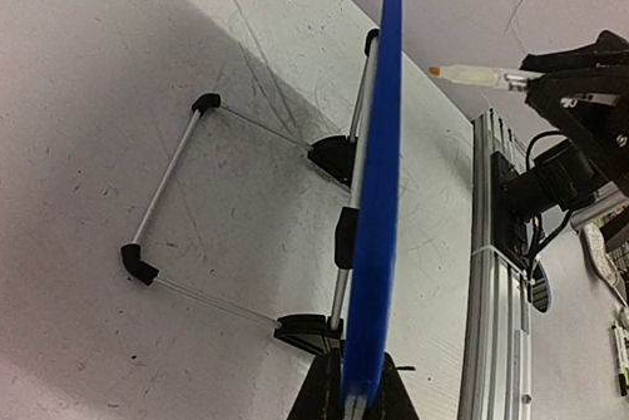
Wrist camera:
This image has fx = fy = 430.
With the gripper as reference, the white marker seen at (508,79) sits to the right.
Before approaching the blue strip seen at (376,236), the arm must first move 0.1 inches right and 1.8 inches up.
The approach depth from the fingertips to the white marker seen at (508,79) is about 4.6 inches.
